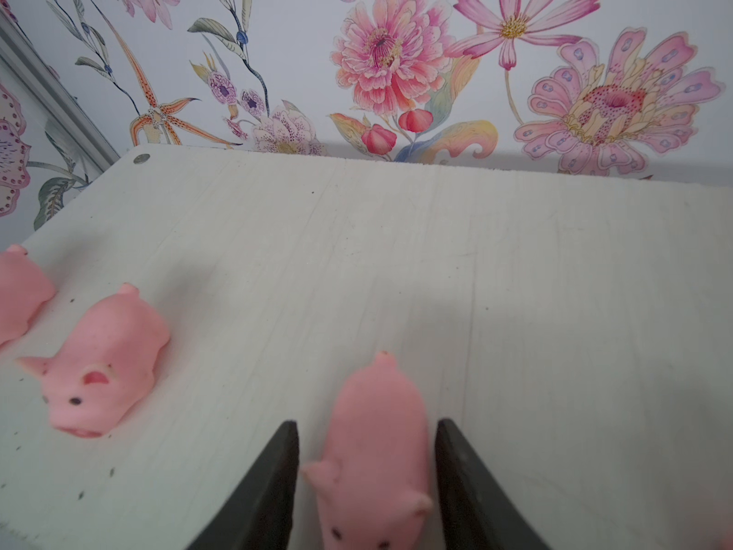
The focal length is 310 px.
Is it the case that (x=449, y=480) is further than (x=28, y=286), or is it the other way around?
(x=28, y=286)

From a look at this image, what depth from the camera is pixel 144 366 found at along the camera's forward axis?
119mm

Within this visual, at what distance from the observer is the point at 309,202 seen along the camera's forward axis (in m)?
0.18

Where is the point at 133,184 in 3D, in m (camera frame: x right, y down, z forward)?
(-0.162, -0.059, 0.212)

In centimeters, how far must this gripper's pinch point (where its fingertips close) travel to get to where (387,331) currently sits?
4.0

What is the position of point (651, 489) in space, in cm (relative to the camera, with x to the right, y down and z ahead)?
(8.0, 5.6, 8.9)

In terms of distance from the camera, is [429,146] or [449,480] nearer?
[449,480]

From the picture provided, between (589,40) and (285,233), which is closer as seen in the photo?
(285,233)

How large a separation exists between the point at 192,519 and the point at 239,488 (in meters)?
0.04

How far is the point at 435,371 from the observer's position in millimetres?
115

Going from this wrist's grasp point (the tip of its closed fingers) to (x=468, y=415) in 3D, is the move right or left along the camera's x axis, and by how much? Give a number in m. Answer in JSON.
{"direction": "right", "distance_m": 0.034}

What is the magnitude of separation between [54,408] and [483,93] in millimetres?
367

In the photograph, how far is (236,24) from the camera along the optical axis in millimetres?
314

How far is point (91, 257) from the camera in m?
0.17

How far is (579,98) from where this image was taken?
0.937 feet

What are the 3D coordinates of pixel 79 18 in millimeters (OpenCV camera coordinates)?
(-344, -286, 355)

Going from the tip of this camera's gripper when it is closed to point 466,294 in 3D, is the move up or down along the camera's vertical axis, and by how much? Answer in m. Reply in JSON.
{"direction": "up", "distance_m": 0.040}

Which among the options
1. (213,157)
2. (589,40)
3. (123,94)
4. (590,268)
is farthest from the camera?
(123,94)

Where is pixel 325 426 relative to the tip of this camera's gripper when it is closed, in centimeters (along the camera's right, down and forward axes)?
(-1.5, 0.2, 1.2)

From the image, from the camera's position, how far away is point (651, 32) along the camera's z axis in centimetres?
23.7

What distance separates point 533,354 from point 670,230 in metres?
0.09

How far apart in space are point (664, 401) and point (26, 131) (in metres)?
0.71

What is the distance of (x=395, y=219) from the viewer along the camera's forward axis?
161 mm

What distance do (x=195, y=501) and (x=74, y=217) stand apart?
19.5cm

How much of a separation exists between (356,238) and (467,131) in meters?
0.26

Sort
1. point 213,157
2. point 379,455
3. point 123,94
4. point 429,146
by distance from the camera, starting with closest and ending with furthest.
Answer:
point 379,455, point 213,157, point 429,146, point 123,94

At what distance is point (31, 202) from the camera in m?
0.45
